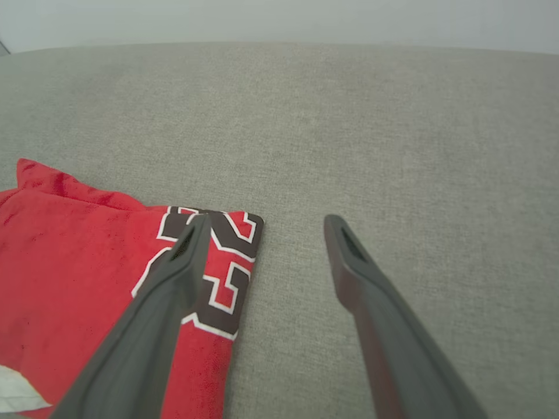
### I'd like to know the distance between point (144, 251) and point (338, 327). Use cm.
approximately 13.9 centimeters

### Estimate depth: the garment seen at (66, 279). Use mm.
approximately 182 millimeters

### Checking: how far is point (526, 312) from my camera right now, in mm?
approximately 183 millimeters

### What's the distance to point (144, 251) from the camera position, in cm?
approximately 19.4 centimeters

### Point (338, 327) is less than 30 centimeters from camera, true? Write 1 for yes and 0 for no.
1

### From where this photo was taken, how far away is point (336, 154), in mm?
approximately 256 millimeters

